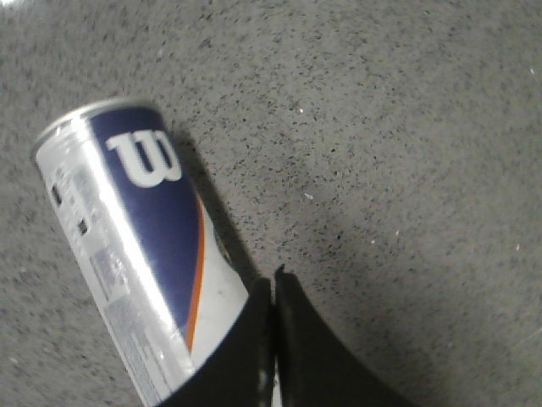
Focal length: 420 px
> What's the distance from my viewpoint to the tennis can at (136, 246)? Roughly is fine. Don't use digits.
Nineteen centimetres
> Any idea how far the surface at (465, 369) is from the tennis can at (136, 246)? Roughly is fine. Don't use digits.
Twenty-two centimetres
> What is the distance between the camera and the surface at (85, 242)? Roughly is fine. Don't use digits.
Twenty centimetres
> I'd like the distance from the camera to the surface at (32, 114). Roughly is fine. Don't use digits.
Twenty-eight centimetres
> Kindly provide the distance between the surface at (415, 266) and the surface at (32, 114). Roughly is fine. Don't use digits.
Twenty-eight centimetres
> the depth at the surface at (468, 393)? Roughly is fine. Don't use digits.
Twenty-seven centimetres
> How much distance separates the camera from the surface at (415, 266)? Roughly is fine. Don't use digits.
Twenty-eight centimetres
